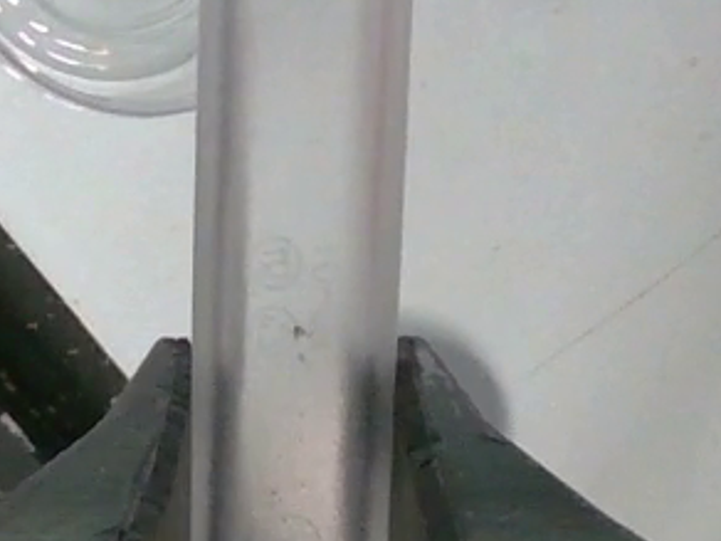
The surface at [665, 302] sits 13.9 in from the camera.
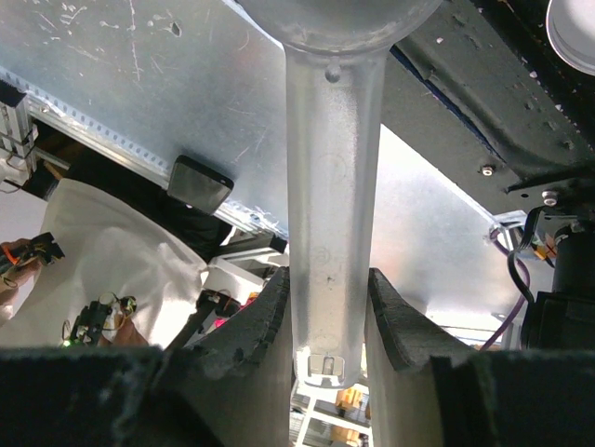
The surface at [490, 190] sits 13.7 in from the camera.
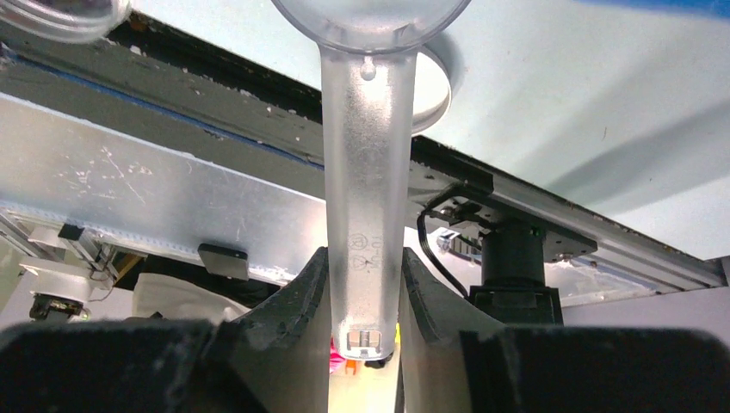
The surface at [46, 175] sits 18.0 in from the camera.
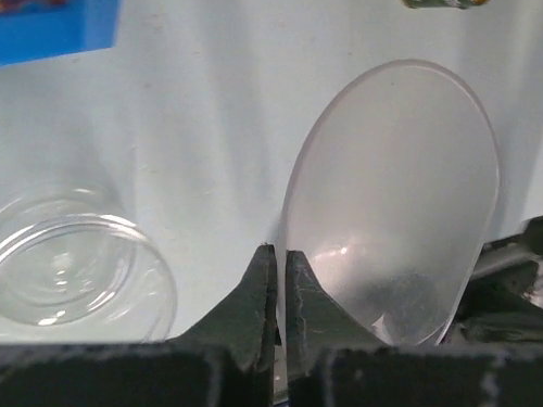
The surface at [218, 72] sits 10.4 in from the camera.
